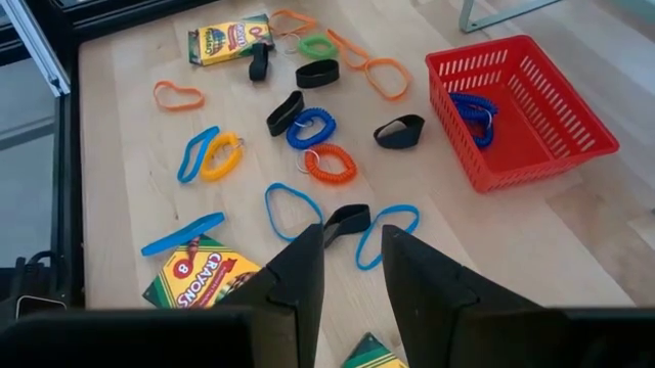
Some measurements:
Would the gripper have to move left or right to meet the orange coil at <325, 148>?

Left.

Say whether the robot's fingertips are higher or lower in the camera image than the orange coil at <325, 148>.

In the camera image, the robot's fingertips appear lower than the orange coil at <325, 148>.

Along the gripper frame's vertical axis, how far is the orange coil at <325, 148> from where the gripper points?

The up/down move of the end effector in its own frame that lines it up with the orange coil at <325, 148> is 3.5 centimeters down.

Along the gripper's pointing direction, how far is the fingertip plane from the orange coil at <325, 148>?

Estimated 24.8 centimeters.

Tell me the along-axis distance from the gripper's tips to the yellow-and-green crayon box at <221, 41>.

It's 39.3 centimeters.

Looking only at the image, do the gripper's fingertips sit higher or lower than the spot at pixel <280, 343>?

In the image, the gripper's fingertips appear higher than the spot at pixel <280, 343>.

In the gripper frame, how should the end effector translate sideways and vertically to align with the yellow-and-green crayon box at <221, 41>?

You'd move 15.3 centimeters to the left and 7.7 centimeters up.

